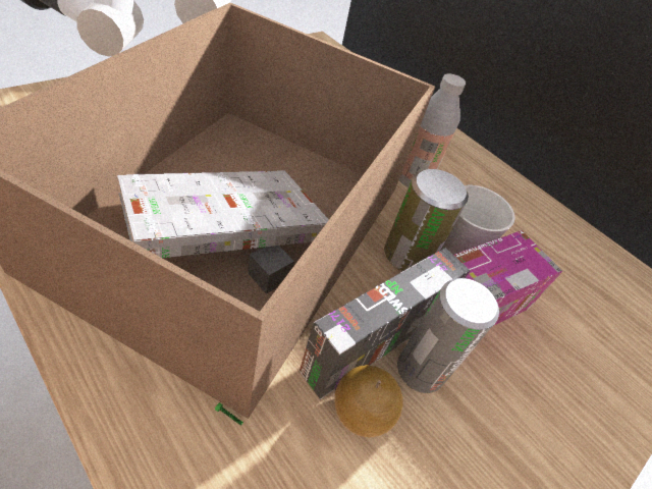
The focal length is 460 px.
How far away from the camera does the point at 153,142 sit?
59.8 centimetres

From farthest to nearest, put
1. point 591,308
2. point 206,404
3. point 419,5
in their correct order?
point 419,5 > point 591,308 > point 206,404

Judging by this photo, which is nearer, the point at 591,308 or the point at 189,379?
the point at 189,379

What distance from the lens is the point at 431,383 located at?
45.6 cm

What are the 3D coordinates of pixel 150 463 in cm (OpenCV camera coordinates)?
(-14.8, 18.5, 38.8)

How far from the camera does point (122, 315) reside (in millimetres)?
407

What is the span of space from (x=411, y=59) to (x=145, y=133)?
0.607m

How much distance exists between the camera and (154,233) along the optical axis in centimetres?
44.6

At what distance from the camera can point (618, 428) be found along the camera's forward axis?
49.1 cm

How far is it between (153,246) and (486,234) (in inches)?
14.59

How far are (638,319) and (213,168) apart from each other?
0.603 m

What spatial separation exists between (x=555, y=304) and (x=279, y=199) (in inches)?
14.90

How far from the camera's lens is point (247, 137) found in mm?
704

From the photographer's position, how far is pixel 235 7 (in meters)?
0.615

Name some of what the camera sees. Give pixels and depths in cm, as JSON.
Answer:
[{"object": "can", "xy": [425, 217], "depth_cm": 50.9}, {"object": "book", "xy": [217, 212], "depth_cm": 50.3}, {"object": "bottle", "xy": [435, 128], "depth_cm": 61.9}, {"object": "block", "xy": [269, 267], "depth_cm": 50.1}]

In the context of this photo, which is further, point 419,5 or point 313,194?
point 419,5

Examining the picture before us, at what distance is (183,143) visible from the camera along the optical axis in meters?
0.663

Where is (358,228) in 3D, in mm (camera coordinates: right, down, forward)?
(36, -18, 517)
